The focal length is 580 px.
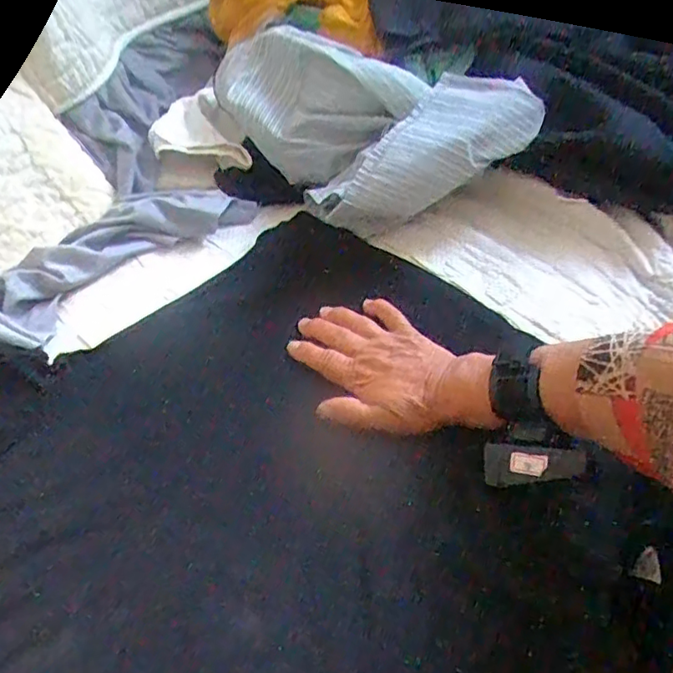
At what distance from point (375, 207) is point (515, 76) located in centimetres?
18.8

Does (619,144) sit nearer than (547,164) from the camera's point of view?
Yes

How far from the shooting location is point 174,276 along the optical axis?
552 millimetres

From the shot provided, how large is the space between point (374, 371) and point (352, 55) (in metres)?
0.335

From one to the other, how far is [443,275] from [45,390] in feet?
1.169

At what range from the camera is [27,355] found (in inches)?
18.67

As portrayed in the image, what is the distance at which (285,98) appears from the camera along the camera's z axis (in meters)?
0.610

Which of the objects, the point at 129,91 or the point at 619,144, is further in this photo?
the point at 129,91

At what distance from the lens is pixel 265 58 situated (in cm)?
61.1

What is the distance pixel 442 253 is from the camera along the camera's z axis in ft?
1.803

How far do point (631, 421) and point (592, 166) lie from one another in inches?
15.81

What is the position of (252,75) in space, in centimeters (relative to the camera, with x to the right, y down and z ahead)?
(-8.9, -27.7, 61.3)

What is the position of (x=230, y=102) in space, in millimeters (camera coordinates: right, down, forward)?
(-113, -252, 621)

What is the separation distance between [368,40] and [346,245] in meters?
0.280

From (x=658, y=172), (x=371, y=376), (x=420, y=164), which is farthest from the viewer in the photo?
(x=658, y=172)

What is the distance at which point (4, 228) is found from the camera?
593mm

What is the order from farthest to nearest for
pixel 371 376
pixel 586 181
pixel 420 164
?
pixel 586 181 → pixel 420 164 → pixel 371 376

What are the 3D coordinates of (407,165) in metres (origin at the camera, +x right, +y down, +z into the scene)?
(0.064, -0.152, 0.515)

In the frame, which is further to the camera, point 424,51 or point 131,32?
point 131,32

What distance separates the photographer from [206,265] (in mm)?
566

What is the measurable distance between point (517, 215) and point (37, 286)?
1.526 feet

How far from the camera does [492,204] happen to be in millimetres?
581

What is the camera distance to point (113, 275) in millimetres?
545
